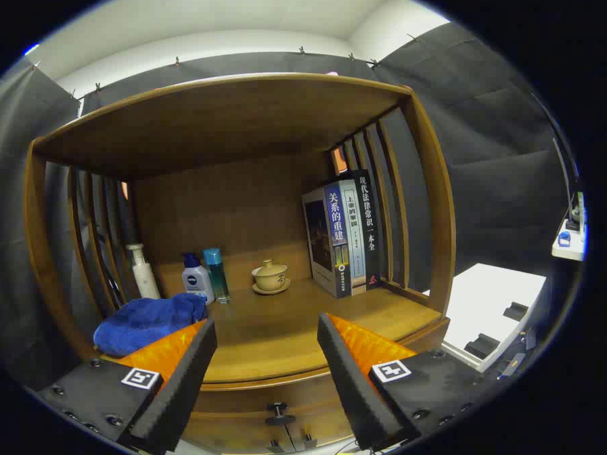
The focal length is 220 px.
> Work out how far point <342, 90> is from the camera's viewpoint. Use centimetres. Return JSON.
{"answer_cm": 23.9}
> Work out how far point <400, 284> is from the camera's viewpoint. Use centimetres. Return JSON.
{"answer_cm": 38.8}
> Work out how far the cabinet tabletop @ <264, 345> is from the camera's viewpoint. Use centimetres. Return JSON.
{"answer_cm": 27.9}
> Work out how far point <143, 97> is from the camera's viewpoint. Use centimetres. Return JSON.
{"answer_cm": 15.1}
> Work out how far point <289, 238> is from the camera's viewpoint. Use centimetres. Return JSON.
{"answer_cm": 57.0}
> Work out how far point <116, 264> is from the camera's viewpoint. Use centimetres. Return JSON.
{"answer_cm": 32.1}
